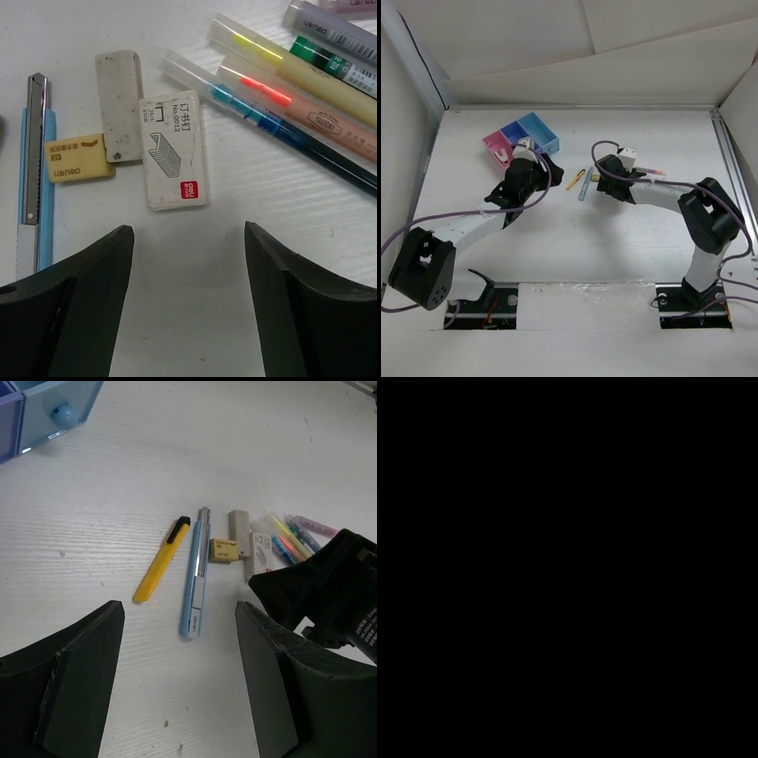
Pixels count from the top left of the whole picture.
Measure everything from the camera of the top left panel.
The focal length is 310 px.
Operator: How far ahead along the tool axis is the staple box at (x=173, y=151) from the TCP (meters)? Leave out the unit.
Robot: 0.029
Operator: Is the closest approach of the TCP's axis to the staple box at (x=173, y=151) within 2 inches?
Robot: yes
